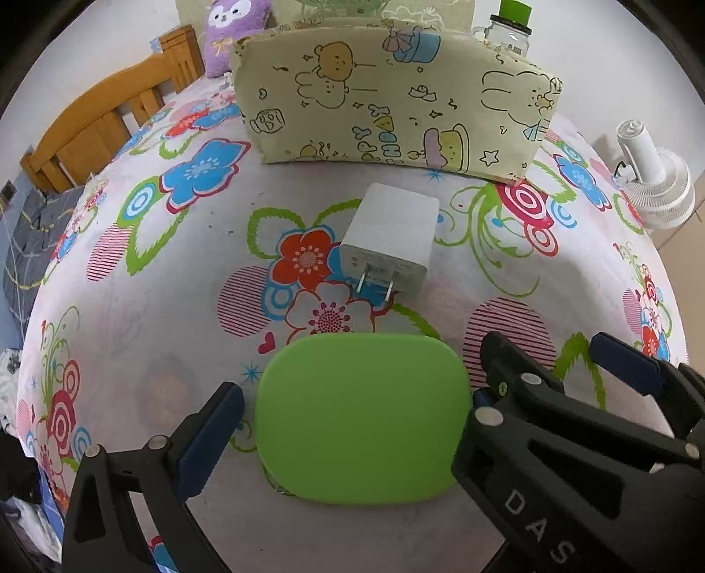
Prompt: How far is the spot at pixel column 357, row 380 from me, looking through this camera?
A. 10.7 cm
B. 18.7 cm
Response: A. 10.7 cm

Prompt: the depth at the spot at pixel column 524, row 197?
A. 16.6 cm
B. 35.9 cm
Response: A. 16.6 cm

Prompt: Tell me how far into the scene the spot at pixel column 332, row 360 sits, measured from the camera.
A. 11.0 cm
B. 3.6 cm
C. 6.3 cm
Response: A. 11.0 cm

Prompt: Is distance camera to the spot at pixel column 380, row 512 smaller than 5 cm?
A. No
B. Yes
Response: A. No

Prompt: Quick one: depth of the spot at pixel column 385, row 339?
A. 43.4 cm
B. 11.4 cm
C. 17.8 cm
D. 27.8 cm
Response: B. 11.4 cm

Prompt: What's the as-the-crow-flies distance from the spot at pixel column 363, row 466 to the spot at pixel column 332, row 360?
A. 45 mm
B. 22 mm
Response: A. 45 mm

